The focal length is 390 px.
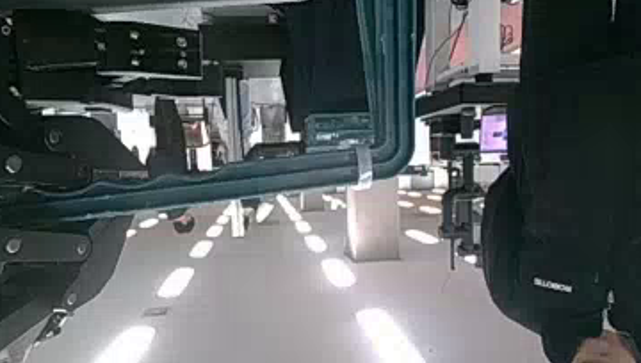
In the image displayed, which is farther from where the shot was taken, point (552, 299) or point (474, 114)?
point (474, 114)

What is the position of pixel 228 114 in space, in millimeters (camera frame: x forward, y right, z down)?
(2721, -650, -470)

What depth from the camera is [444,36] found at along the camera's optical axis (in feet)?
7.040

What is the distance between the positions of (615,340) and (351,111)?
1.690 metres

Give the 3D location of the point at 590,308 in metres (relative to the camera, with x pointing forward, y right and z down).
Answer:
(0.884, 0.609, 0.290)

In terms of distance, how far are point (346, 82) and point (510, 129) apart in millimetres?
1292

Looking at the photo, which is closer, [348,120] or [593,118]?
[593,118]

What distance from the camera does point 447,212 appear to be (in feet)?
7.051

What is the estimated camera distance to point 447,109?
1956mm

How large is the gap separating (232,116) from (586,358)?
2386 mm

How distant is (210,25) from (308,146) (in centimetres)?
106.1

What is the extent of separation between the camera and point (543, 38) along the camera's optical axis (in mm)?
981

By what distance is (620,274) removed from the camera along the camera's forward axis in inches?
33.40

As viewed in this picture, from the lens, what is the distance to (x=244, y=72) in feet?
9.538

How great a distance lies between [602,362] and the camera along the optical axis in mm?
841

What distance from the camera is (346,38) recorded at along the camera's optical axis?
2152mm

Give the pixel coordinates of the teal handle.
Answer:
(280, 168)

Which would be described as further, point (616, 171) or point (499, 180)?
point (499, 180)
